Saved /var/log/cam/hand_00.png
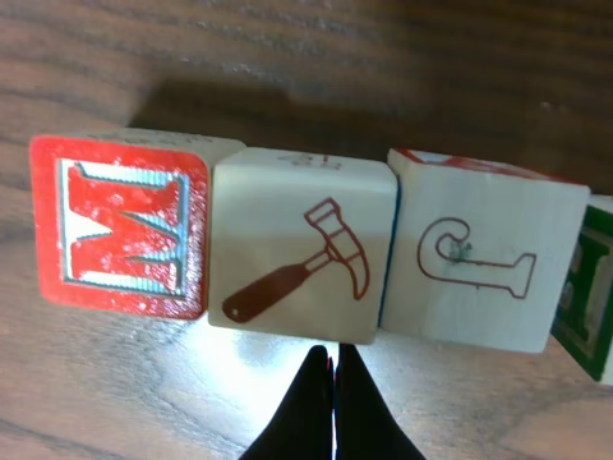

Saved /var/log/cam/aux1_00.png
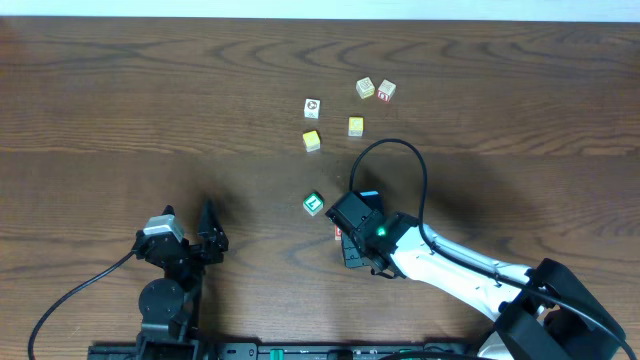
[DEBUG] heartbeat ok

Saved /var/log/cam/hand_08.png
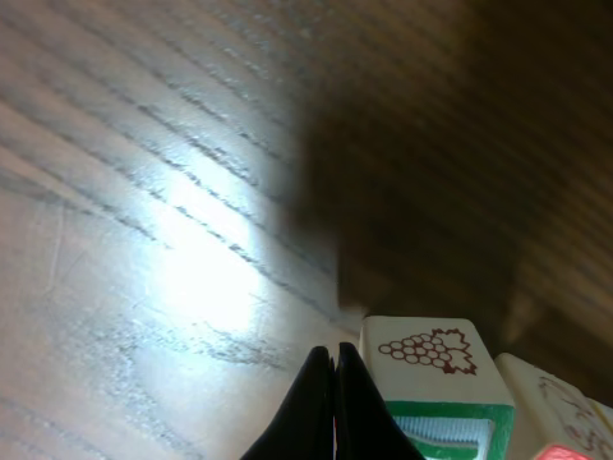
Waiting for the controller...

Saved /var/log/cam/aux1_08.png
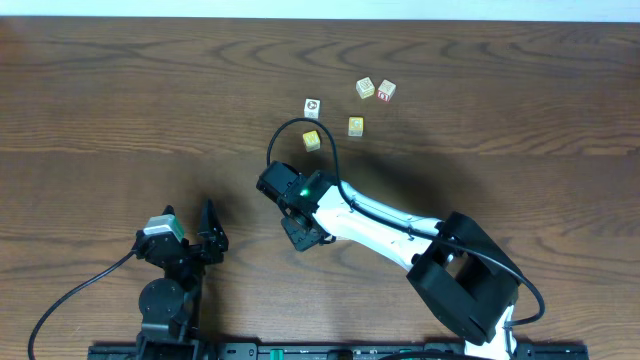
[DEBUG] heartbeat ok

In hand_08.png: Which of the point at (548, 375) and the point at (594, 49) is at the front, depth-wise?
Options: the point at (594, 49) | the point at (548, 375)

the point at (594, 49)

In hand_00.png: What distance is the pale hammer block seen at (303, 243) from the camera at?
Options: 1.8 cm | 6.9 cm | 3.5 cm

6.9 cm

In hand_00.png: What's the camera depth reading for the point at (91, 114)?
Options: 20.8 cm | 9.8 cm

9.8 cm

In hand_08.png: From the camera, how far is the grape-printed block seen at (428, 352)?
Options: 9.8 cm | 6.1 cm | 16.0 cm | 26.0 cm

9.8 cm

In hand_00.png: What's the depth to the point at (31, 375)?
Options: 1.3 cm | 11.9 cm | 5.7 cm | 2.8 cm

11.9 cm

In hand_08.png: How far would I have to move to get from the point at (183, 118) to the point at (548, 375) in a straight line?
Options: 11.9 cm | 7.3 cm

11.9 cm

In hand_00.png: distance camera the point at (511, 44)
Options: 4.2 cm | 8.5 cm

8.5 cm

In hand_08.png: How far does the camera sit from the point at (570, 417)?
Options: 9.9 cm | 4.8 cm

9.9 cm

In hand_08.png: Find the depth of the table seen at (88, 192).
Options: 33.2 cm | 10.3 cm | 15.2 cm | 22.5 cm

10.3 cm

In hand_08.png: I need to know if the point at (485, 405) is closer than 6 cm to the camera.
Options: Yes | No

No

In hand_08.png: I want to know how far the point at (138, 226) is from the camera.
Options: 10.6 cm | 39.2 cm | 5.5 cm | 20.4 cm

10.6 cm

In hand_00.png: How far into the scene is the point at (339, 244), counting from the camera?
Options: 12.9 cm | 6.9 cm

6.9 cm

